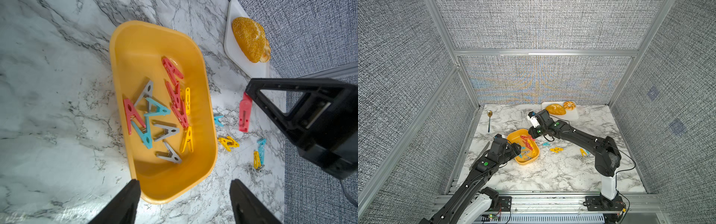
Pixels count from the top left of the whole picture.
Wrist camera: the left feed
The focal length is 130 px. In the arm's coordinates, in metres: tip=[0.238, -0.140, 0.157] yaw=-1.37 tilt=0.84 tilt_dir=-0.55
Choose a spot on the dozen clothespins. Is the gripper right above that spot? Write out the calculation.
Dozen clothespins: pixel (160, 110)
Going straight down, the gripper lands at: (129, 153)
Offset right in the picture ≈ 0.046 m
Offset up in the picture ≈ 0.071 m
Picture right, in the arm's axes = (cos(yaw), sin(yaw)) = (cos(-1.37), sin(-1.37)) = (0.199, -0.980)
Picture up, in the arm's axes = (-sin(yaw), cos(yaw)) = (0.980, 0.199)
Move = offset right × picture right + offset up × picture up = 0.046 × (0.199, -0.980) + 0.071 × (0.980, 0.199) = (0.079, -0.031) m
Target = tip + move = (0.238, -0.140) + (0.079, -0.031) = (0.317, -0.171) m
Distance to move = √(0.079² + (-0.031)²) = 0.085 m
Lined up (within 0.02 m)? 0.085 ≥ 0.02, so no
